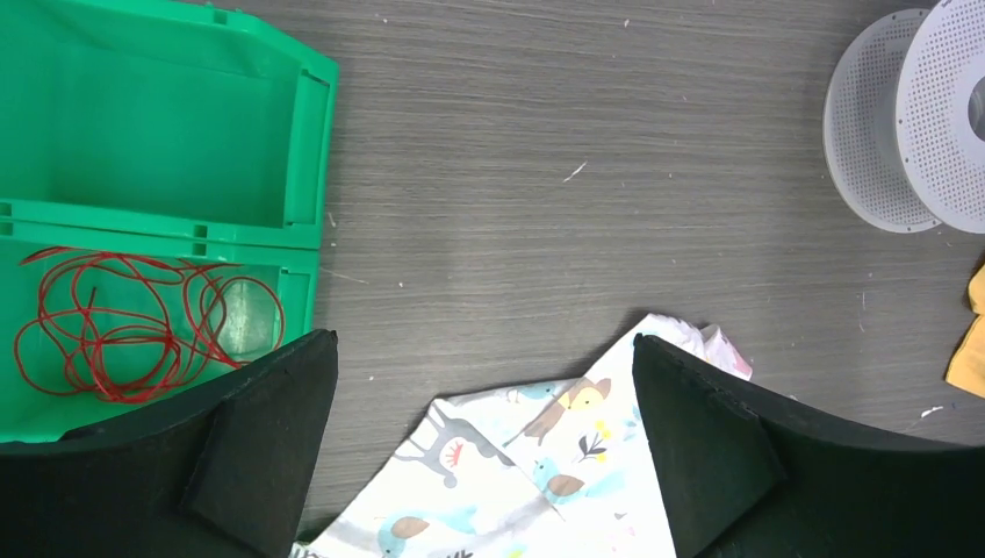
From the tips of the fingers, how far forward along the approach axis is the patterned cloth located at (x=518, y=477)? Answer in cm. Round it. Spell it out.
Five centimetres

How far must you still advance to be level with the thin reddish coil? Answer in cm. Round it. Spell it out.
Eleven centimetres

In this picture, the patterned cloth is left of the gripper or right?
Right

how much do we shift the wrist sideways to center the fingers on the thin reddish coil
Answer in cm. Round it. Spell it out.
Left twenty-three centimetres

